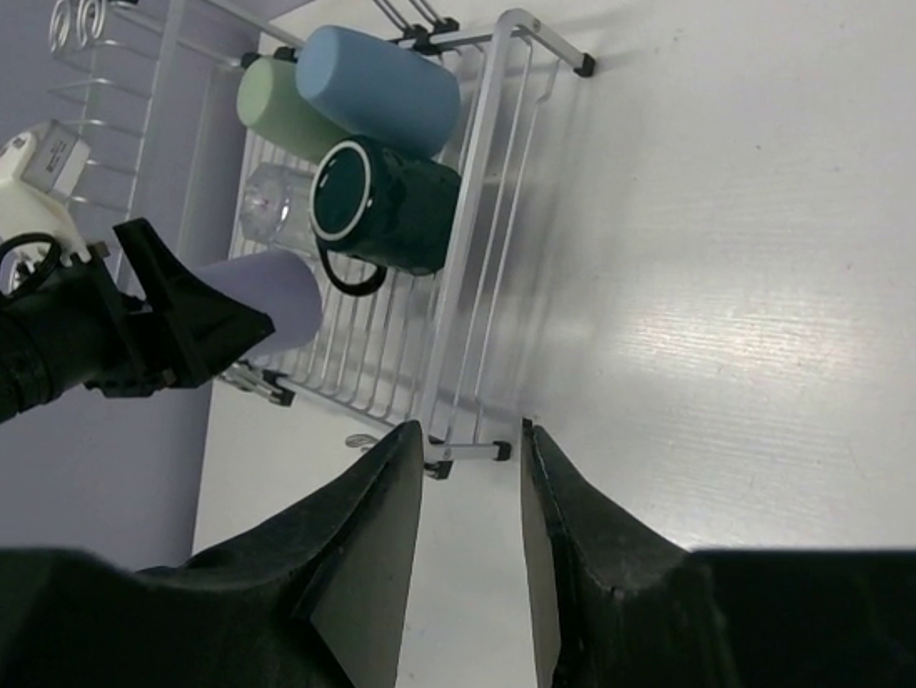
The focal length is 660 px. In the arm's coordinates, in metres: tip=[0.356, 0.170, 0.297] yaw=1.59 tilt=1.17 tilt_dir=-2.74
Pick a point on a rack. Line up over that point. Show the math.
Rack: at (402, 353)
Going straight down, the gripper lands at: (823, 449)
Gap right in the picture ≈ -0.344 m
Gap up in the picture ≈ 0.087 m
Picture right, in the arm's axes = (cos(yaw), sin(yaw)) = (cos(1.59), sin(1.59)) = (-0.019, 1.000)
Picture up, in the arm's axes = (-sin(yaw), cos(yaw)) = (-1.000, -0.019)
Move = gap right * picture right + gap up * picture up = -0.344 * (-0.019, 1.000) + 0.087 * (-1.000, -0.019) = (-0.080, -0.346) m
Goal = tip + move = (0.356, 0.170) + (-0.080, -0.346) = (0.276, -0.176) m
Distance to move = sqrt((-0.080)^2 + (-0.346)^2) = 0.355 m
Lined up before moving (within 0.02 m)? 0.355 >= 0.02, so no
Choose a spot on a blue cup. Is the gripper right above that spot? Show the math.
Blue cup: at (372, 86)
Going straight down, the gripper lands at: (823, 449)
Gap right in the picture ≈ -0.235 m
Gap up in the picture ≈ 0.248 m
Picture right, in the arm's axes = (cos(yaw), sin(yaw)) = (cos(1.59), sin(1.59)) = (-0.019, 1.000)
Picture up, in the arm's axes = (-sin(yaw), cos(yaw)) = (-1.000, -0.019)
Move = gap right * picture right + gap up * picture up = -0.235 * (-0.019, 1.000) + 0.248 * (-1.000, -0.019) = (-0.244, -0.240) m
Goal = tip + move = (0.356, 0.170) + (-0.244, -0.240) = (0.112, -0.070) m
Distance to move = sqrt((-0.244)^2 + (-0.240)^2) = 0.342 m
Lined up (within 0.02 m)? 0.342 >= 0.02, so no
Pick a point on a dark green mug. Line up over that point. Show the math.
Dark green mug: at (381, 202)
Going straight down, the gripper lands at: (823, 449)
Gap right in the picture ≈ -0.226 m
Gap up in the picture ≈ 0.160 m
Picture right, in the arm's axes = (cos(yaw), sin(yaw)) = (cos(1.59), sin(1.59)) = (-0.019, 1.000)
Picture up, in the arm's axes = (-sin(yaw), cos(yaw)) = (-1.000, -0.019)
Move = gap right * picture right + gap up * picture up = -0.226 * (-0.019, 1.000) + 0.160 * (-1.000, -0.019) = (-0.156, -0.229) m
Goal = tip + move = (0.356, 0.170) + (-0.156, -0.229) = (0.200, -0.059) m
Distance to move = sqrt((-0.156)^2 + (-0.229)^2) = 0.277 m
Lined up before moving (within 0.02 m)? 0.277 >= 0.02, so no
